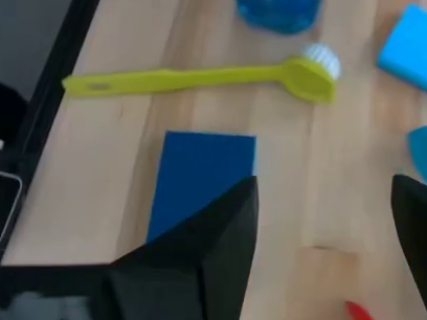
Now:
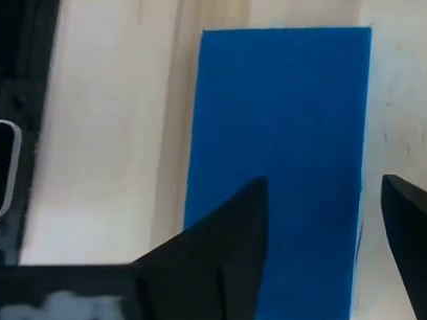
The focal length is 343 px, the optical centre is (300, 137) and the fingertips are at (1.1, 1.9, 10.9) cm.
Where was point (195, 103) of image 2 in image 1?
[159, 170]
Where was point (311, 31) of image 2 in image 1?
[226, 136]
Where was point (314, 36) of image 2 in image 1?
[227, 138]
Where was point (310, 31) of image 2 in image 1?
[226, 136]
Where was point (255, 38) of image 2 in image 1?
[197, 137]
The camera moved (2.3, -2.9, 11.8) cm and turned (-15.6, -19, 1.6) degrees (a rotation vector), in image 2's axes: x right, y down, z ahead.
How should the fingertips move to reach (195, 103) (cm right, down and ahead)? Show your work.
Same point in image 1: (159, 170)
Lens distortion: small
With the camera's turn undone = (159, 170) rotated by (15.6, 19, -1.6) degrees = (279, 78)
Disparity in x = 279 - 195 = 84 px
Pixels from centre = 279 - 300 = -21 px
Depth = (focal length * move right - pixels from centre * move ahead) / disparity = (343 * 2.3 - (-21) * 11.8) / 84 = (788.9 - (-247.8)) / 84 = 1036.7 / 84 = 12.3 cm
Right of the camera = (x - centre x) * depth / focal length = (195 - 300) * 12.3 / 343 = -3.8 cm
Down from the camera = (y - centre y) * depth / focal length = (103 - 137) * 12.3 / 343 = -1.2 cm
From the fingertips = (right, down, depth) - fingertips = (-3.8, -1.2, 12.3) - (1.1, 1.9, 10.9) = (-4.9, -3.1, 1.4) cm
Is that point where the fingertips would close? no
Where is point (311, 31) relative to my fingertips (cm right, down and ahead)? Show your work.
Same point in image 1: (226, 136)
Lens distortion: small, but the point shifts too little to triangulate reliably
Depth by eye: about 11.8 cm
Right of the camera = (x - centre x) * depth / focal length = (311 - 300) * 11.8 / 343 = 0.4 cm
Down from the camera = (y - centre y) * depth / focal length = (31 - 137) * 11.8 / 343 = -3.6 cm
From the fingertips = (right, down, depth) - fingertips = (0.4, -3.6, 11.8) - (1.1, 1.9, 10.9) = (-0.7, -5.5, 0.9) cm
Is that point where the fingertips would close? no
